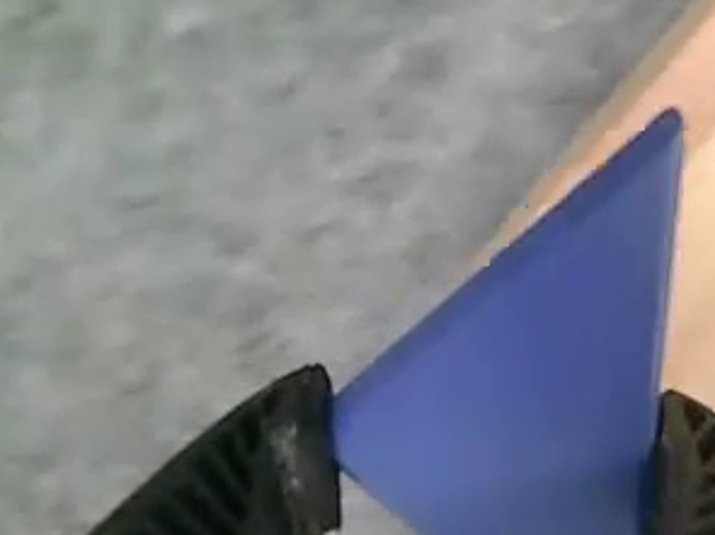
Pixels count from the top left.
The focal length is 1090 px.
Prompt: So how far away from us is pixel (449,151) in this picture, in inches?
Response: About 5.6 in from the camera.

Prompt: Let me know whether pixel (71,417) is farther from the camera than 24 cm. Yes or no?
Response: No.

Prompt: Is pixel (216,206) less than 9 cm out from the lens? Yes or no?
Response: No.

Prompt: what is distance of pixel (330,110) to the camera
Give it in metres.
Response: Estimated at 0.143 m.

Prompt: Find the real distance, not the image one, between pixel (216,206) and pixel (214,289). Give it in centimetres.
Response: They're about 1.3 cm apart.

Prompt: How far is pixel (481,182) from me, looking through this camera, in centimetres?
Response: Roughly 14.5 cm.

